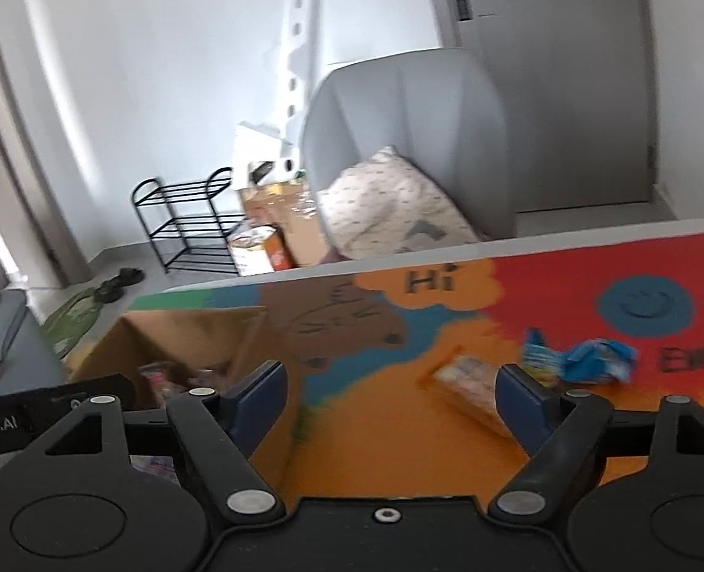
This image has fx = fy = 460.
### How far back from the lens is the spot at column 411, row 29? Answer in meters.
1.61 m

### Am I right that the spot at column 172, row 254 is closer to the camera than the spot at column 122, row 336, or not? True or false?
False

### How distant is the spot at column 628, row 198 from the spot at column 386, row 168? Answer in meters.
1.42 m

### Depth to the spot at column 628, row 198, please. Answer in meters.
1.77 m

### Could you check if the spot at column 397, row 341 is closer to the camera than 0.8 m? True or false?
True

### Identify whichever of the spot at column 386, row 168 and the spot at column 663, row 69 lies farther from the camera.
The spot at column 663, row 69

